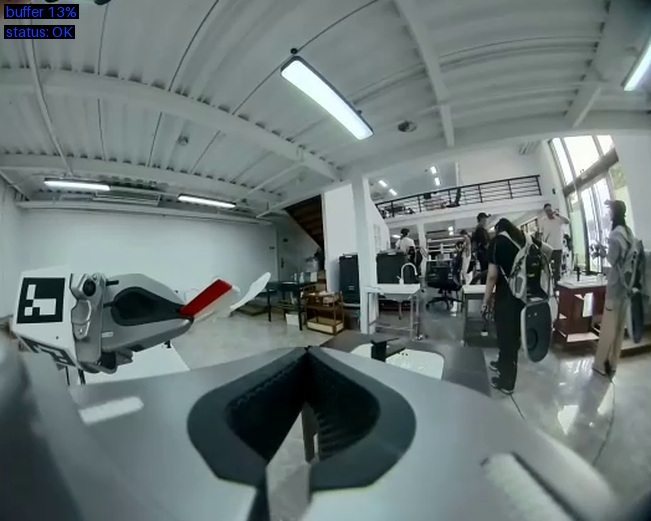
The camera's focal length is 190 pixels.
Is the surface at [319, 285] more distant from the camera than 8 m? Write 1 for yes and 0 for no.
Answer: 0
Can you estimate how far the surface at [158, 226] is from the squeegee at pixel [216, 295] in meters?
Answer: 5.16 m.
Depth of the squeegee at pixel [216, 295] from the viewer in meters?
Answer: 0.17 m.
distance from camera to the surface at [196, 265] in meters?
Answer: 4.18 m.
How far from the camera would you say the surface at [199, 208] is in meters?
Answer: 4.14 m.
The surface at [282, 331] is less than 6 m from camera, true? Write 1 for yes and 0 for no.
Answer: 1
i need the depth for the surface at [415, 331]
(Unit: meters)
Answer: 2.78 m.
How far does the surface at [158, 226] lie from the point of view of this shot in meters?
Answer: 3.48 m.
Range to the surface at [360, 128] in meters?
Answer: 1.73 m.
